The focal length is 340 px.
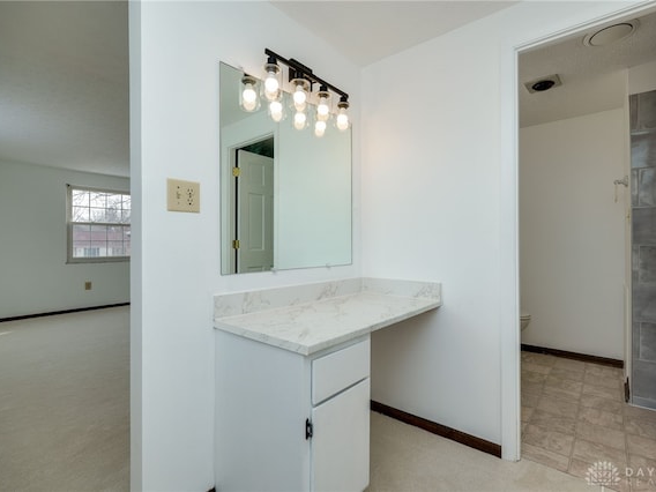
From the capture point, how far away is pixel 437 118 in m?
1.91

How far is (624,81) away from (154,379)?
10.9 ft

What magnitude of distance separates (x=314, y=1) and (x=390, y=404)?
2260 millimetres

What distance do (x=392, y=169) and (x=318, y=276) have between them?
0.82 metres

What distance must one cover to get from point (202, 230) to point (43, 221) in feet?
17.0

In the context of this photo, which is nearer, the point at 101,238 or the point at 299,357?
the point at 299,357

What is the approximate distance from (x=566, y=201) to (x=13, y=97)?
4834 millimetres

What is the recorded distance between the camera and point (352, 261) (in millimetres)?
2196

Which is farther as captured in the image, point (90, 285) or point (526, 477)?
point (90, 285)

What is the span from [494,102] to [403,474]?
1.84m

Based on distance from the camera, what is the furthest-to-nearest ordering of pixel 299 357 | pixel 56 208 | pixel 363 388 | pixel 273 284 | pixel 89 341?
pixel 56 208, pixel 89 341, pixel 273 284, pixel 363 388, pixel 299 357

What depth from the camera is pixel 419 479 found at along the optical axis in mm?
1517

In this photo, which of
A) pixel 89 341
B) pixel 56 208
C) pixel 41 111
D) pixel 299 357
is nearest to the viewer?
pixel 299 357

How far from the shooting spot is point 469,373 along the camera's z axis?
70.5 inches

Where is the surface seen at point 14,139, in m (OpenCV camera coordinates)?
(-3.43, -1.17, 3.94)

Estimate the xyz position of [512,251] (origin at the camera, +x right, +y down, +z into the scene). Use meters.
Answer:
(0.90, 0.03, 1.63)

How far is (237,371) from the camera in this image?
1.37m

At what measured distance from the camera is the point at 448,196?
187 cm

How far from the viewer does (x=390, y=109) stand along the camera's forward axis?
213cm

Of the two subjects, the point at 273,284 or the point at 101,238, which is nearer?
the point at 273,284

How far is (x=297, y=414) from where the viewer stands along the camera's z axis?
113 cm

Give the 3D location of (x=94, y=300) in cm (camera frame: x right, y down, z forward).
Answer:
(-374, 88, 569)

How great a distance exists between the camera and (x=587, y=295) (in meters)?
2.95
